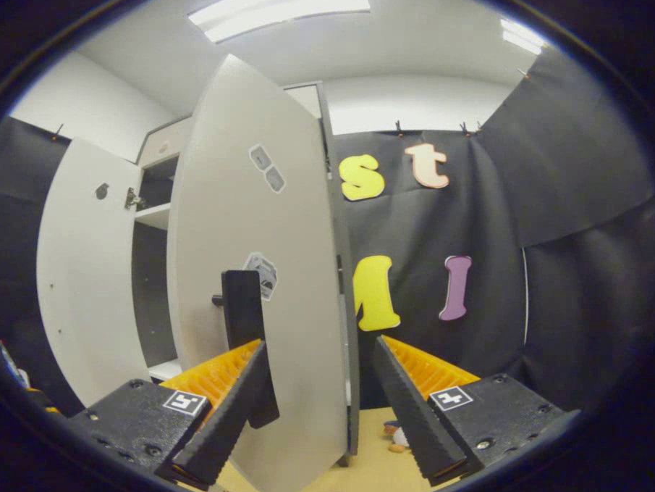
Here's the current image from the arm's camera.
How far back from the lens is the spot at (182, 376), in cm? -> approximately 8.1 centimetres
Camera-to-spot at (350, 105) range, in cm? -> approximately 118.1 centimetres
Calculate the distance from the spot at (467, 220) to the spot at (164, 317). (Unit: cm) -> approximately 113.5 centimetres
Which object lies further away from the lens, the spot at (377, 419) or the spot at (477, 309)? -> the spot at (477, 309)
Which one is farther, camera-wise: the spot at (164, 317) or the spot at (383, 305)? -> the spot at (383, 305)
